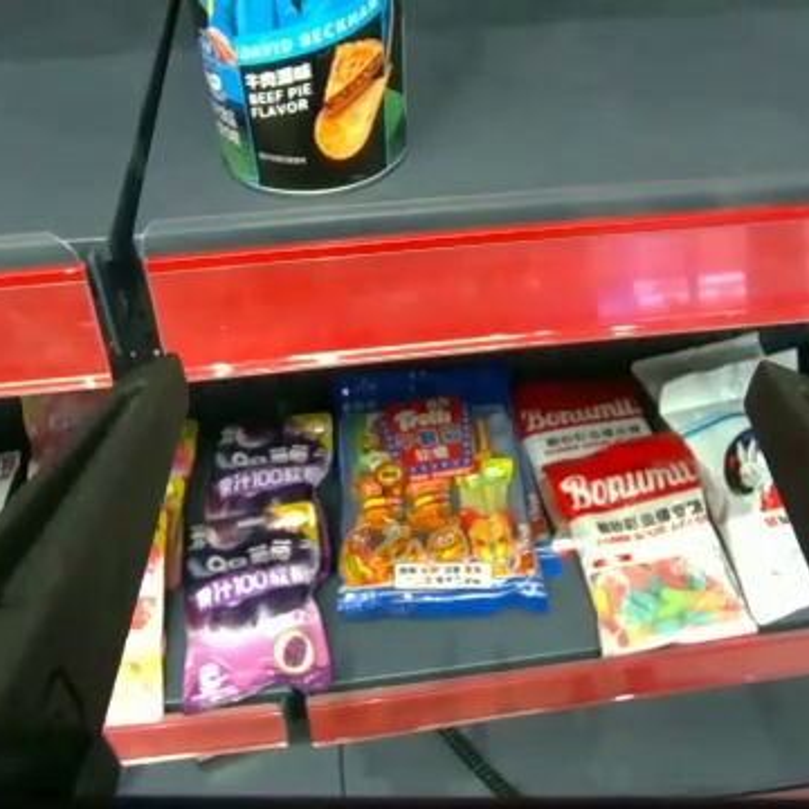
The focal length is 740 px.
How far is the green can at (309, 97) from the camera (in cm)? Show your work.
Physical size ≈ 6.1 cm
Endpoints: (210, 97), (405, 97)
Size in pixels = 405 - 210 = 195 px
Depth = focal length * physical size / size in pixels = 740 * 6.1 / 195 = 23.1 cm
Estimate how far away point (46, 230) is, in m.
0.231
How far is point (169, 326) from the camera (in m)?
0.231
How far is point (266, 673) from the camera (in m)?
0.539
